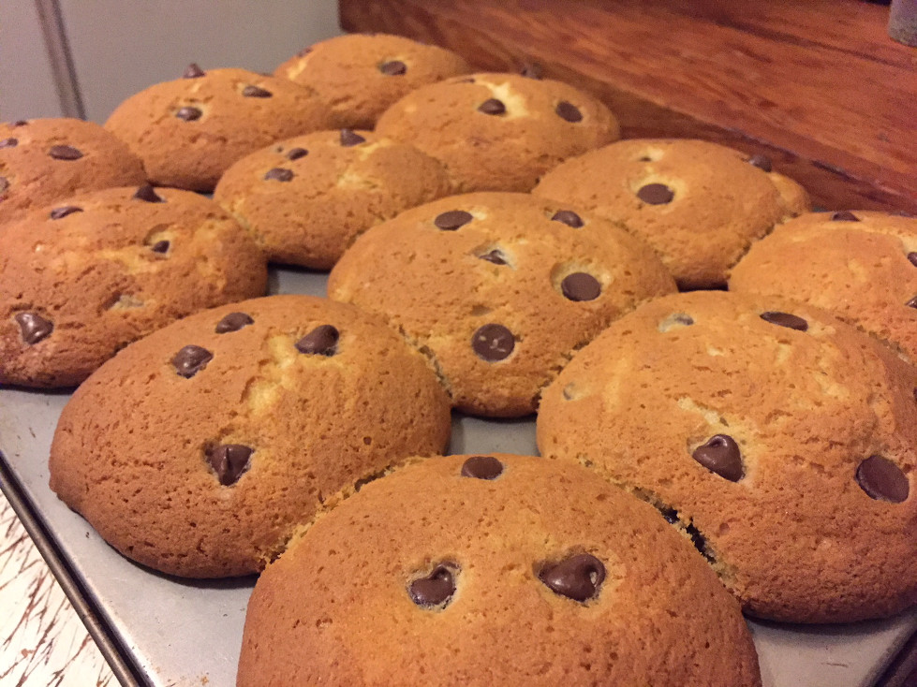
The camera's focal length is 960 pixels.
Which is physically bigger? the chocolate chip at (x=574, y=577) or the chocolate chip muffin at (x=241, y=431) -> the chocolate chip muffin
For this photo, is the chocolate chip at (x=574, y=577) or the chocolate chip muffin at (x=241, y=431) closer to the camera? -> the chocolate chip
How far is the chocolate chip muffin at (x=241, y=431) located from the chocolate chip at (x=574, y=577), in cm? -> around 7.2 centimeters
